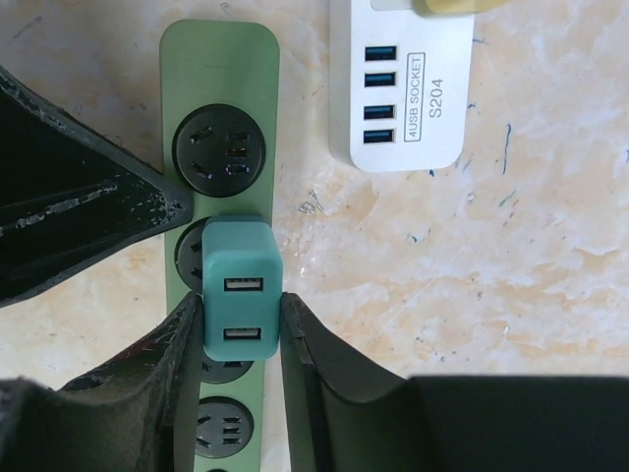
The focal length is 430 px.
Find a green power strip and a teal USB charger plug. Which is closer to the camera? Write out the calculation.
Green power strip: pixel (219, 74), depth ~ 16.0 cm
Teal USB charger plug: pixel (239, 285), depth ~ 13.7 cm
Compare the depths: 13.7 < 16.0
Closer: teal USB charger plug
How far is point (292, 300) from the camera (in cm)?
13.1
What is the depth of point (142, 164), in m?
0.150
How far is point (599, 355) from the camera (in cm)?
25.3
